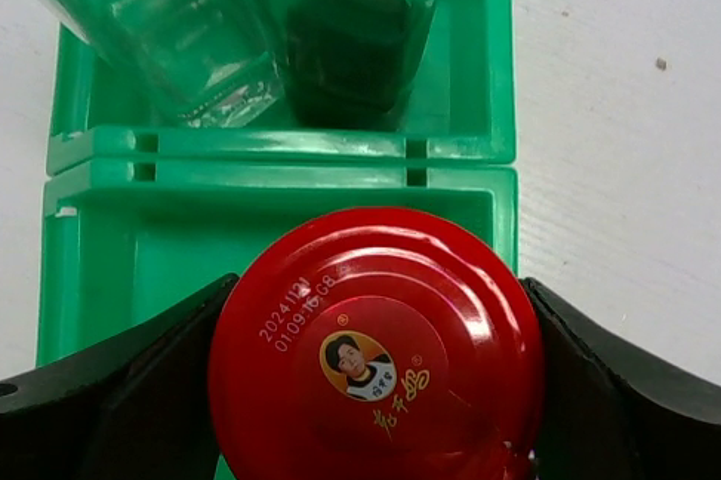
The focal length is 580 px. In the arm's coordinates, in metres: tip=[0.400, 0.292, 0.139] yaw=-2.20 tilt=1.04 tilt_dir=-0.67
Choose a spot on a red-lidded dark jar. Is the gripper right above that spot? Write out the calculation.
Red-lidded dark jar: at (378, 374)
Where the gripper would land: (381, 290)
Offset right in the picture: about -0.002 m
Offset up in the picture: about -0.018 m
Picture right, in the arm's axes = (cos(yaw), sin(yaw)) = (cos(-2.20), sin(-2.20)) = (-0.589, -0.808)
Picture up, in the arm's axes = (-sin(yaw), cos(yaw)) = (0.808, -0.589)
Move = offset right * picture right + offset up * picture up = -0.002 * (-0.589, -0.808) + (-0.018) * (0.808, -0.589) = (-0.013, 0.012) m
Target = tip + move = (0.400, 0.292) + (-0.013, 0.012) = (0.387, 0.304) m
Length of the move = sqrt((-0.013)^2 + 0.012^2) = 0.018 m
Lined up (within 0.02 m)? 0.018 < 0.02, so yes
